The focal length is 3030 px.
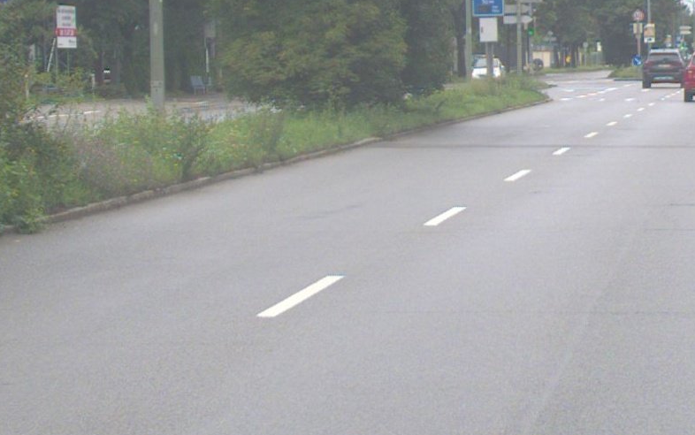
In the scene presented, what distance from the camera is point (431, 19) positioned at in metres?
53.0

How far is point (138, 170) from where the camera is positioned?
28771 mm

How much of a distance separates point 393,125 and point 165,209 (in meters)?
21.4

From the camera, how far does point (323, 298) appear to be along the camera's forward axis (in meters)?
18.5

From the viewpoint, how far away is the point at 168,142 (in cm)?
3233

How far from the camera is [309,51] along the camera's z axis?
5155cm

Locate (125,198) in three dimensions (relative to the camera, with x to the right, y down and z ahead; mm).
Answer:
(-2065, -176, 28209)

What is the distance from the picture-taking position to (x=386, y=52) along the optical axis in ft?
168

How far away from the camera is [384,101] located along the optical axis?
5357 centimetres

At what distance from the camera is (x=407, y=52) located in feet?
172

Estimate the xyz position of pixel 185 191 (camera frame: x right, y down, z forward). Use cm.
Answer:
(-165, -27, 3089)

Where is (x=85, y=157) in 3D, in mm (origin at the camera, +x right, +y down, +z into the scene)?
(-2285, -515, 26476)

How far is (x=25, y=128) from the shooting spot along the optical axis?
2639 centimetres
